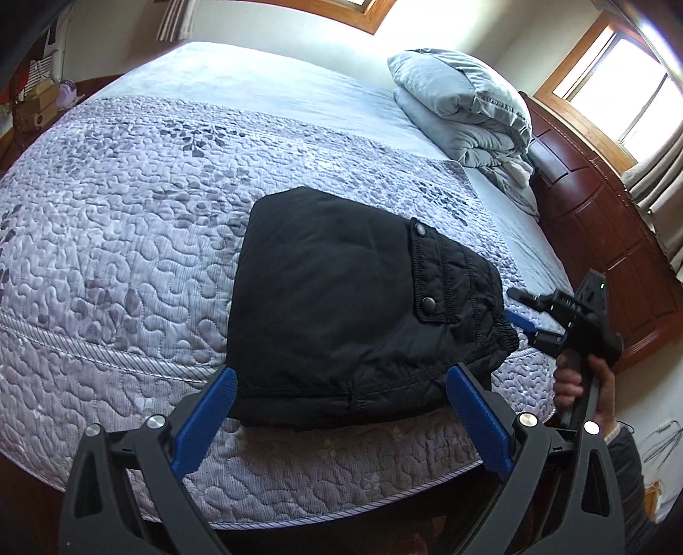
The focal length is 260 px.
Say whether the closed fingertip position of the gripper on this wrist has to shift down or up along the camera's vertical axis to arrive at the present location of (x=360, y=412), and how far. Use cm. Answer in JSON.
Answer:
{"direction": "down", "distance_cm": 6.1}

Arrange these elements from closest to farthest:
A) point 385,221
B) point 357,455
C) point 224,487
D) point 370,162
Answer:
point 224,487 → point 357,455 → point 385,221 → point 370,162

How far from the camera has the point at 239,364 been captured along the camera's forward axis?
0.195 metres

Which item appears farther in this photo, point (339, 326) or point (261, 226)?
point (261, 226)

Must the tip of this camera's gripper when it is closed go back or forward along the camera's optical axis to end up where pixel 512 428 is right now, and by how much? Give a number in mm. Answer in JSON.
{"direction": "back", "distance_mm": 64}

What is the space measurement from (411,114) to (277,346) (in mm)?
1286

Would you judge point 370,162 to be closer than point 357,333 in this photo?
No

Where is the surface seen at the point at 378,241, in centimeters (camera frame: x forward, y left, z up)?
(27.0, -3.9, 5.1)

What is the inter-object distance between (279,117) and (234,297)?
0.605 metres

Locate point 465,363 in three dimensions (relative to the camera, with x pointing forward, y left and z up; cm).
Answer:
(26.3, -14.0, -8.2)

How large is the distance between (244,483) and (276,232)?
24.4cm

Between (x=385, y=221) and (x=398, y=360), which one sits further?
(x=385, y=221)

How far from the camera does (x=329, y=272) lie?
0.764 ft

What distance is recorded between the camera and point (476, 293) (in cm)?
31.4

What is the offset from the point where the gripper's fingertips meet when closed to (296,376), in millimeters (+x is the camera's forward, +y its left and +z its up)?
(55, 33, -30)

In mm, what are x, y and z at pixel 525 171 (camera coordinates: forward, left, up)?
(983, -934, 599)

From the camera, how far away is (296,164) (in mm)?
474

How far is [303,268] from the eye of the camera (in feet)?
0.751

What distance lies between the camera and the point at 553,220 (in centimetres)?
102.9

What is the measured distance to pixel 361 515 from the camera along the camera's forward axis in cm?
20.3

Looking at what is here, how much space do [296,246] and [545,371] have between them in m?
0.609

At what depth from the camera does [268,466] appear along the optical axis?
0.646 feet

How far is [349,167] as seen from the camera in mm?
547

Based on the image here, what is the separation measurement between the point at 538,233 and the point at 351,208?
1166mm

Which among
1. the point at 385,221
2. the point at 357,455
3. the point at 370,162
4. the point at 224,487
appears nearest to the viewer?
the point at 224,487

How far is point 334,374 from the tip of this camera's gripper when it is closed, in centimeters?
7.0

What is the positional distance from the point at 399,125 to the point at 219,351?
1.094m
